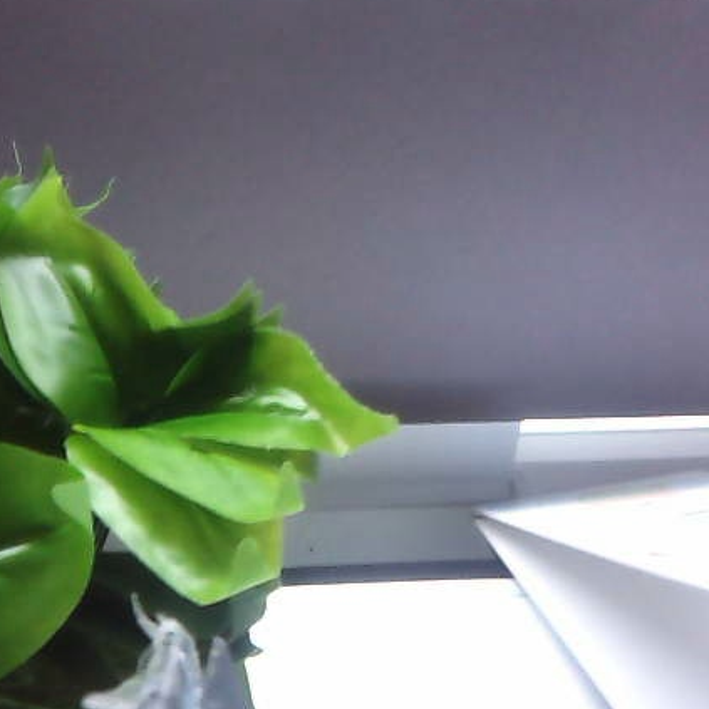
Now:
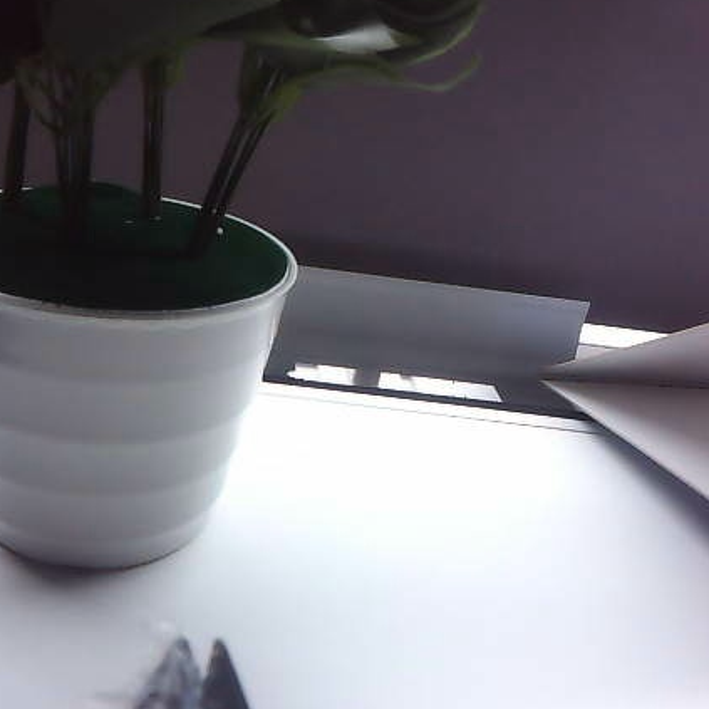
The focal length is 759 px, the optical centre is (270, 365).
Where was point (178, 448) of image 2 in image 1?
out of view
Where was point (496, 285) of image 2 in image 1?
[422, 406]
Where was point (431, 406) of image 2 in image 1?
[354, 591]
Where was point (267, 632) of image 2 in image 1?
out of view
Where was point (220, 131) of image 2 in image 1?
hidden
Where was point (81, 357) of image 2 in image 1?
out of view
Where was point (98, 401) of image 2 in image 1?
out of view
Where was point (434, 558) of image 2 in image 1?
out of view
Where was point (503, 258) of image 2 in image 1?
[425, 382]
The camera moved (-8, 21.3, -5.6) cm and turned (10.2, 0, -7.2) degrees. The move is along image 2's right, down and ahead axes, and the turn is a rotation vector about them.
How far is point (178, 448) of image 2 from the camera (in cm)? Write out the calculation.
In image 1: out of view, so can't triangulate
Estimated depth ≈ 31.1 cm
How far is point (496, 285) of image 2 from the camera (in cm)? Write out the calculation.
In image 1: (422, 406)
Lens distortion: small
With the camera's turn undone = (422, 406) rotated by (-10.2, 0, 7.2) degrees = (411, 564)
Shift in y = 564 − 285 = 279 px
Pixels from centre = 564 − 365 = 199 px
Depth = (focal length × move down − pixels from centre × move ahead) / shift = (759 × 21.3 − 199 × (-5.6)) / 279 = (16166.7 − (-1114.4)) / 279 = 17281.1 / 279 = 61.9 cm
